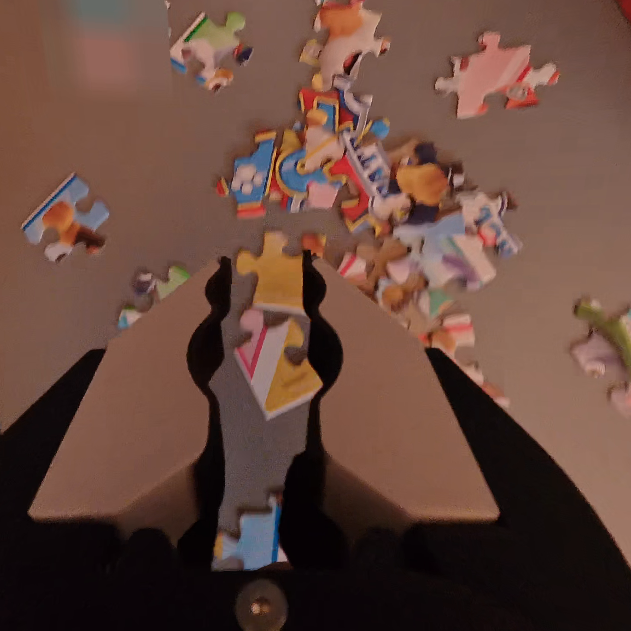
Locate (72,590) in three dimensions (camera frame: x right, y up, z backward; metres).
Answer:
(-0.028, -0.032, -0.049)

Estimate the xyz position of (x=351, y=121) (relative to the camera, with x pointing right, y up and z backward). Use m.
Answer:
(0.017, 0.102, -0.231)

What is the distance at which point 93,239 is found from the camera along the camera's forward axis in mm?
227

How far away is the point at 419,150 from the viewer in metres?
0.226

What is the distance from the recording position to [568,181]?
226 mm

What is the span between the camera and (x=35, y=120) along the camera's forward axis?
0.235 metres

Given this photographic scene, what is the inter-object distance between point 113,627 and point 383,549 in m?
0.034

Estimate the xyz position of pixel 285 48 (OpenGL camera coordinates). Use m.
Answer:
(-0.019, 0.146, -0.236)

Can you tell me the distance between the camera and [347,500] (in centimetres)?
7.2

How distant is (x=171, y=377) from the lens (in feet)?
0.275

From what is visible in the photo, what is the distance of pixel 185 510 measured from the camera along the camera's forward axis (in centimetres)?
7.0

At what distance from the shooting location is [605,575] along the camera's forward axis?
0.204 feet

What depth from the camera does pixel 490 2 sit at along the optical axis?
0.775 ft
